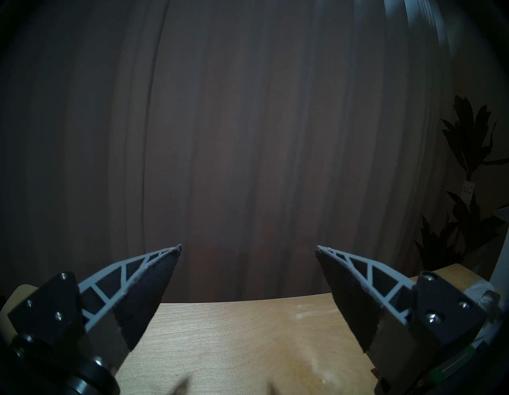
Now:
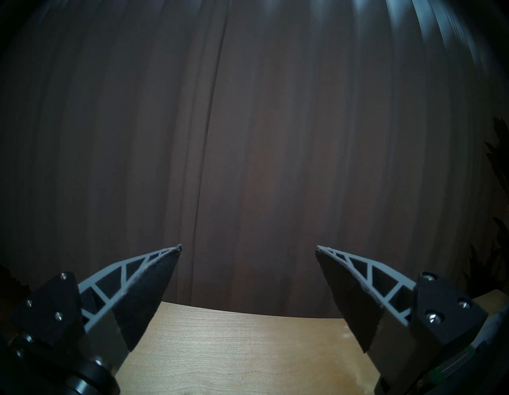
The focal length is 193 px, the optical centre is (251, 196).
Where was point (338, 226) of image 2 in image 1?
[292, 199]
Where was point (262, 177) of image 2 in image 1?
[213, 151]
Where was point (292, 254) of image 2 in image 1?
[249, 230]
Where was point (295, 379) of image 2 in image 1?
[247, 372]
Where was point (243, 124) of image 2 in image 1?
[191, 92]
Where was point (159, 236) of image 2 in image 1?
[104, 220]
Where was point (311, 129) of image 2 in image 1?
[265, 98]
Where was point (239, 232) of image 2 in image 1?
[192, 211]
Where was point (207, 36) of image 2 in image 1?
out of view
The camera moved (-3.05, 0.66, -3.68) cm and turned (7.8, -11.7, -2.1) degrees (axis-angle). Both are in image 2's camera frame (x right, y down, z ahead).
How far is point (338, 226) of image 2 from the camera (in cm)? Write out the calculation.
In image 1: (292, 199)
Lens distortion: small
Without the rotation = (292, 199) rotated by (-7.8, 11.7, 2.1) degrees = (336, 229)
Shift in y = 229 - 226 = 3 px, too small to triangulate
Depth by eye ≈ 82.6 cm
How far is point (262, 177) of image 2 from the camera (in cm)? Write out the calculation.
In image 1: (213, 151)
Lens distortion: small
Without the rotation = (213, 151) rotated by (-7.8, 11.7, 2.1) degrees = (254, 178)
Shift in x = 254 - 262 = -8 px, too small to triangulate
Depth by eye ≈ 79.4 cm
